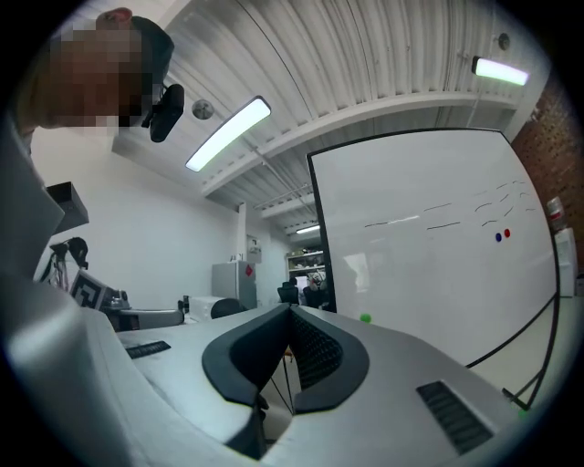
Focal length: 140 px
The spot at x=208, y=219 appears at a camera distance of 2.51 m.
The camera depth at the spot at x=224, y=224 is 2.85 m.
The distance of the spot at x=168, y=243 from the spot at x=336, y=254 is about 2.48 m.
The front-to-back separation from the spot at x=168, y=243 back to the spot at x=203, y=256 is 0.50 m.
In this photo, of the spot at x=273, y=275 and the spot at x=180, y=130, the one closer to the camera is the spot at x=180, y=130.
The distance between the lens and the spot at x=336, y=254 is 0.41 m.
